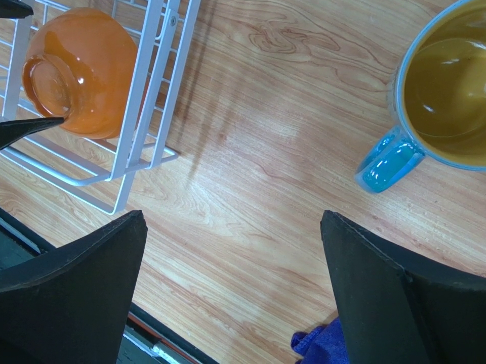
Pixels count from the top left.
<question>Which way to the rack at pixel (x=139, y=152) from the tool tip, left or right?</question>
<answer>left</answer>
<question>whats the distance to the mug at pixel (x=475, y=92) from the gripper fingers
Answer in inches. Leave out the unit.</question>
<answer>8.7</answer>
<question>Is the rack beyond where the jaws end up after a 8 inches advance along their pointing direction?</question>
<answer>No</answer>
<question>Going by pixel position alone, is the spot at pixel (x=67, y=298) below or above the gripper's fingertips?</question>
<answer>Below</answer>
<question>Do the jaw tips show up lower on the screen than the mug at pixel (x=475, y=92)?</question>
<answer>Yes</answer>
